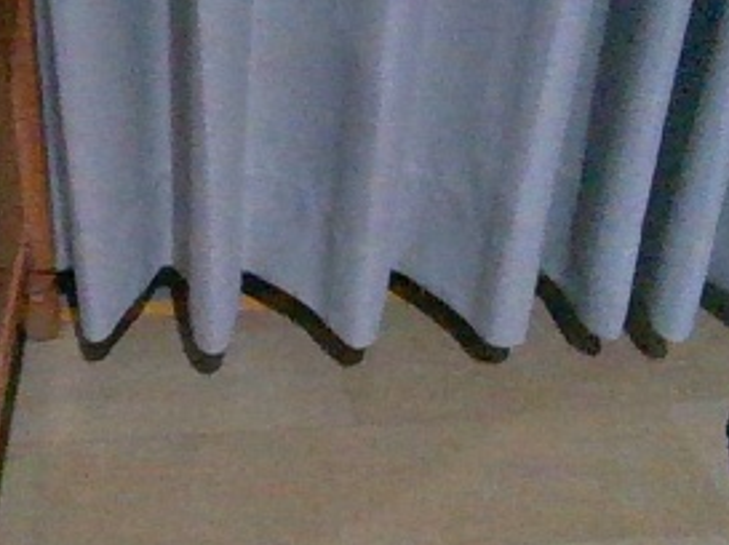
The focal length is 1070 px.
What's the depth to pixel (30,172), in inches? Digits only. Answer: 31.6
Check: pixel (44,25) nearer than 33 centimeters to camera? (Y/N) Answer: N
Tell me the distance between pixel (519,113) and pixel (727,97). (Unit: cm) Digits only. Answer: 15.6
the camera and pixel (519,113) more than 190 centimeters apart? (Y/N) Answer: N
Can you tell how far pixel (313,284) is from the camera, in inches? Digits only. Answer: 37.3
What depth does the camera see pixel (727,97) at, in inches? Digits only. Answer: 33.4
